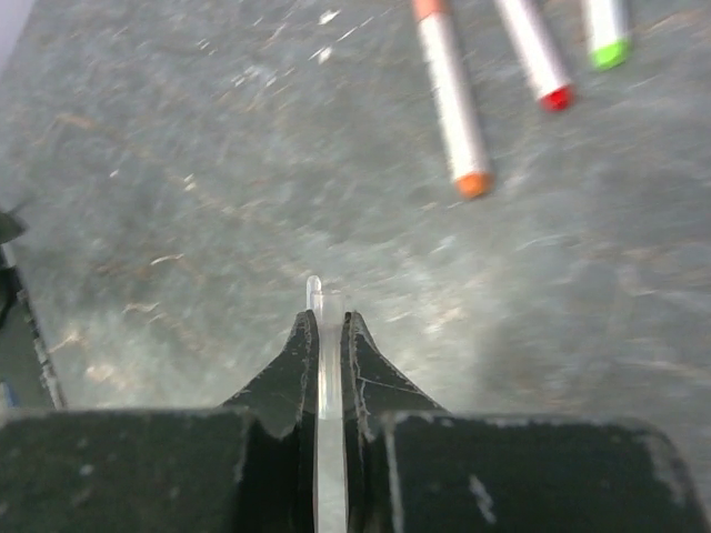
the spot at (192, 36) range from camera - 363 mm
depth of the spot at (548, 110) - 202 mm
range to the spot at (408, 52) - 247 mm
closer to camera (the spot at (90, 353) vs the spot at (596, 223)) - The spot at (596, 223)
estimated 3D distance, the spot at (548, 110) to the spot at (90, 353) - 356 mm
depth to the spot at (653, 221) - 174 mm
straight-line distance the spot at (408, 52) to the spot at (192, 36) - 203 mm
the spot at (640, 412) camera distance - 166 mm
